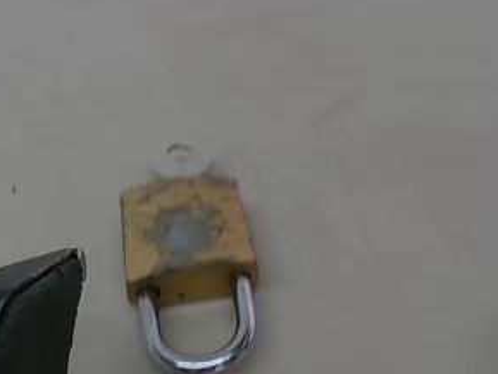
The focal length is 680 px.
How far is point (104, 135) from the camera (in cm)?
14.9
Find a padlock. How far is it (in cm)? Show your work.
Pixel: (190, 254)
Endpoints: (126, 269), (255, 261)
Size in the image = sqrt((255 - 126)^2 + (269 - 261)^2) = 129 px
Actual size: about 2.2 cm
Distance = focal length * actual size / size in the image = 680 * 2.2 / 129 = 11.6 cm
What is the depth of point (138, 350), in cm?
11.2
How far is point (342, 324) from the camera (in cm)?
11.5
